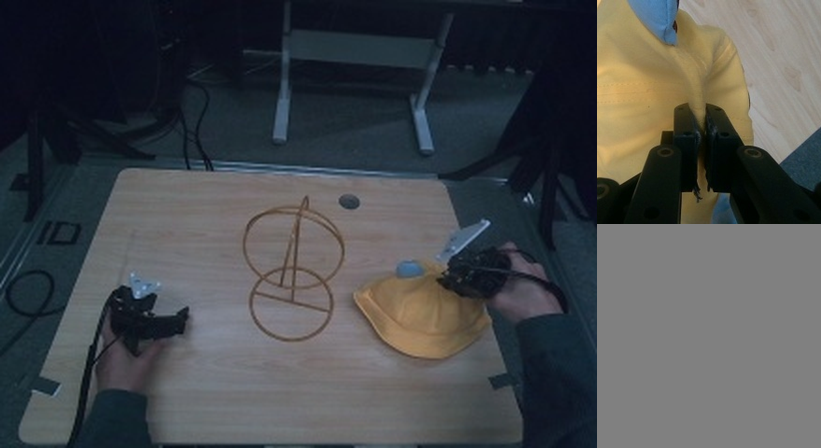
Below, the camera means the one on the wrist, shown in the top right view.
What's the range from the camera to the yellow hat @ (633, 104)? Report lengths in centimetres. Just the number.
13.2
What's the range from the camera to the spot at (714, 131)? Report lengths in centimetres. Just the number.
8.5
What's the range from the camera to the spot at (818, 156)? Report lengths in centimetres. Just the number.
122.6
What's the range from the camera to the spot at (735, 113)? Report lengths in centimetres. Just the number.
16.3
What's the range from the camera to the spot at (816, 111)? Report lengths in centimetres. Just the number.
32.2
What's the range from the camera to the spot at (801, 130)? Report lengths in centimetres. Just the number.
30.9
